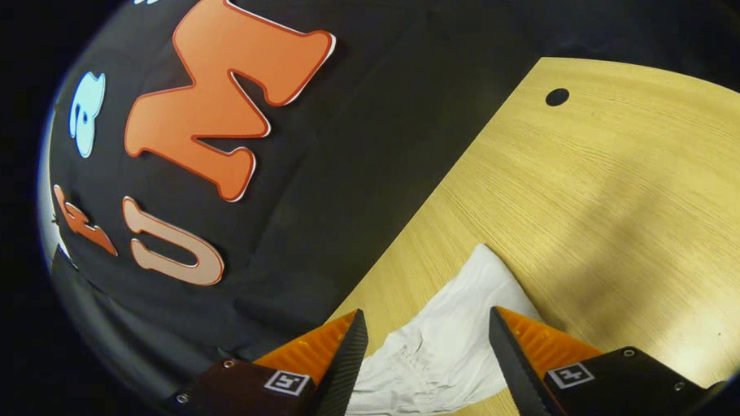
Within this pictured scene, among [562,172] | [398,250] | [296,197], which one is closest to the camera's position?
[562,172]

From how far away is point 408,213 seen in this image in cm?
58.3

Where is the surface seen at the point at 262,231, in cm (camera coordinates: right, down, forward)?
(-22.5, 5.6, 50.6)

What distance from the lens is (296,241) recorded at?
544mm

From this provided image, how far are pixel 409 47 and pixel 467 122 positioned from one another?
0.217 meters

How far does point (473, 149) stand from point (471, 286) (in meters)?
0.333

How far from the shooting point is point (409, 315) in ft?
1.522

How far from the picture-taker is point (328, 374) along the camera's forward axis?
8.3 centimetres

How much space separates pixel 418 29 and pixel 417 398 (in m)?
0.681

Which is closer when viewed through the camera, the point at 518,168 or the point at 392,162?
the point at 518,168

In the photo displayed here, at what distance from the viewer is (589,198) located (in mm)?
242

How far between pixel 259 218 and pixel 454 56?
1.661ft

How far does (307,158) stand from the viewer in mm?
437

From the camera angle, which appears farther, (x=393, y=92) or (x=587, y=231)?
(x=393, y=92)

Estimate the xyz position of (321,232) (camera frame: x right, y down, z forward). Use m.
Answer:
(-0.104, 0.059, 0.547)

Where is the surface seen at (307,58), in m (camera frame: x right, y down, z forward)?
(-0.107, -0.253, 0.330)

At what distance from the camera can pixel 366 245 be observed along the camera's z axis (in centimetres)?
60.6

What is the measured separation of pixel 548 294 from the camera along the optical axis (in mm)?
244

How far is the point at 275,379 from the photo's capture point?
70mm

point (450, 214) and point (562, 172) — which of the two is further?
point (450, 214)

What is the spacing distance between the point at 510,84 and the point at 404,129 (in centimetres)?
27.1

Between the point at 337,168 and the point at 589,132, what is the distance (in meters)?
0.430

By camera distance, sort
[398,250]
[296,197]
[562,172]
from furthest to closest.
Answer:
[398,250] > [296,197] > [562,172]
